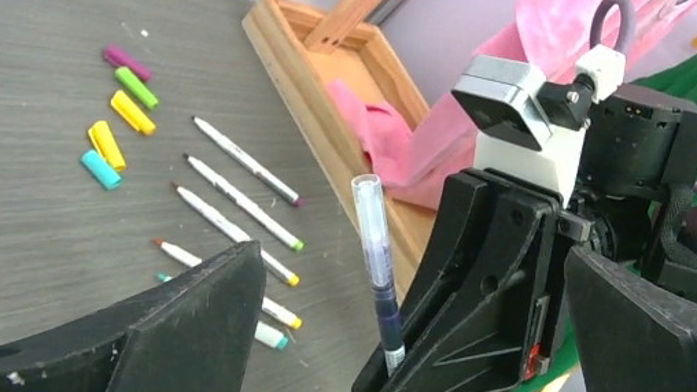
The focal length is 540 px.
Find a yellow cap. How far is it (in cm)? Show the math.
Location: (124, 106)
Edges: (114, 95), (151, 132)
Size in pixels = √((151 - 114)² + (132 - 95)²) = 52 px
True size ≈ 4.2 cm
Depth = focal length × true size / size in pixels = 540 × 4.2 / 52 = 43.6 cm
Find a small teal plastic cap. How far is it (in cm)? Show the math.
Location: (106, 174)
Edges: (85, 153), (117, 187)
Size in pixels = √((117 - 85)² + (187 - 153)²) = 47 px
True size ≈ 3.4 cm
Depth = focal length × true size / size in pixels = 540 × 3.4 / 47 = 39.1 cm
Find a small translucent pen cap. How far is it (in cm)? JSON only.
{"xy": [368, 192], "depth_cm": 20.2}
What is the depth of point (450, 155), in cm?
52.0
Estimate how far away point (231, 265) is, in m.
0.124
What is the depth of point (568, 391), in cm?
76.5
